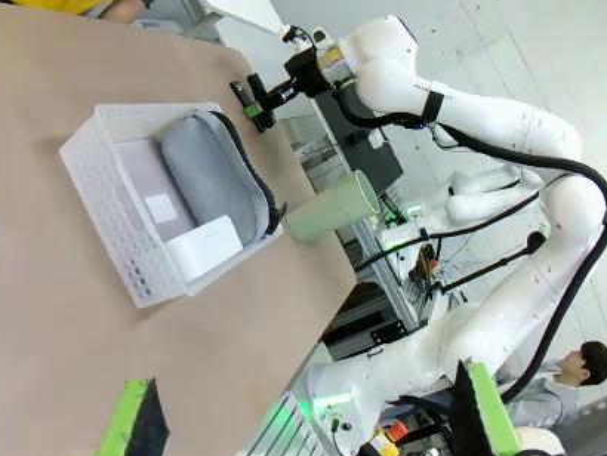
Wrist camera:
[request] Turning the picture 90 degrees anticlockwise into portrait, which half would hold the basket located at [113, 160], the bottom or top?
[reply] bottom
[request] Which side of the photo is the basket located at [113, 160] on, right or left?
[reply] left
